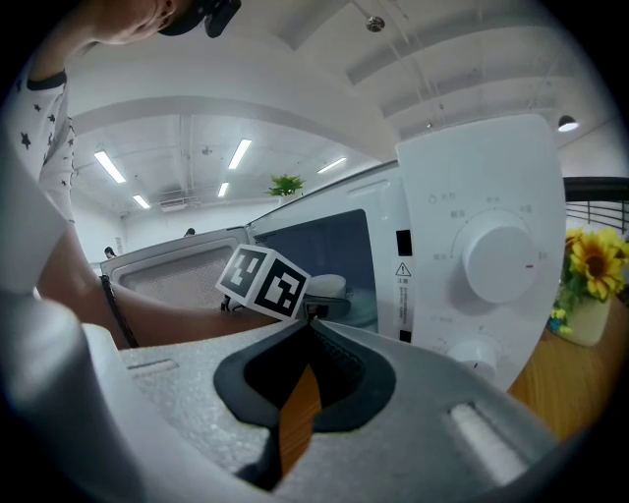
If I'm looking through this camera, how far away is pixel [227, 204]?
I'd say 499.9cm.
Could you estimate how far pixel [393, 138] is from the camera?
Pixel [393, 138] sits about 303.0cm away.
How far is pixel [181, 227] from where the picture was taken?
That's 419.9cm.
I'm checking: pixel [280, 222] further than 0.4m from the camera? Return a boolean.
False
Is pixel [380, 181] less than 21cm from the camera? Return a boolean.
True
